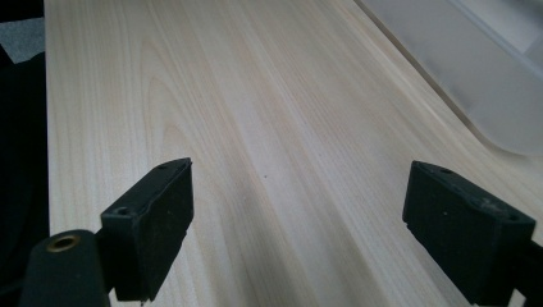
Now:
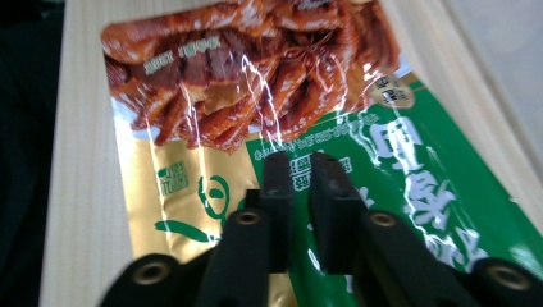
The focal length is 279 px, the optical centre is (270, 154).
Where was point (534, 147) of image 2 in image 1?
[408, 48]
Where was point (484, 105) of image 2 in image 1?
[374, 34]
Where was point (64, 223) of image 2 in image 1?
[70, 175]
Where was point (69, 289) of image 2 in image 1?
[82, 217]
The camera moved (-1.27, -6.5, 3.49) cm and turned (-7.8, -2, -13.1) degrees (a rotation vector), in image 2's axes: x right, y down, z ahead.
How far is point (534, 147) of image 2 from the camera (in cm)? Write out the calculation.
In image 1: (408, 48)
Lens distortion: small
With the camera's turn undone = (408, 48) rotated by (7.8, 2, 13.1) degrees = (455, 39)
Shift in y = 39 − 147 = -108 px
Pixels from centre = 39 − 154 = -115 px
Depth = (focal length × move down − pixels from centre × move ahead) / shift = (279 × (-6.5) − (-115) × 3.49) / (-108) = (-1813.5 − (-401.35)) / (-108) = -1412.15 / (-108) = 13.1 cm
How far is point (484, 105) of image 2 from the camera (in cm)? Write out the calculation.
In image 1: (374, 34)
Lens distortion: small
With the camera's turn undone = (374, 34) rotated by (7.8, 2, 13.1) degrees = (424, 15)
Shift in y = 15 − 105 = -90 px
Pixels from centre = 15 − 154 = -139 px
Depth = (focal length × move down − pixels from centre × move ahead) / shift = (279 × (-6.5) − (-139) × 3.49) / (-90) = (-1813.5 − (-485.11)) / (-90) = -1328.39 / (-90) = 14.8 cm
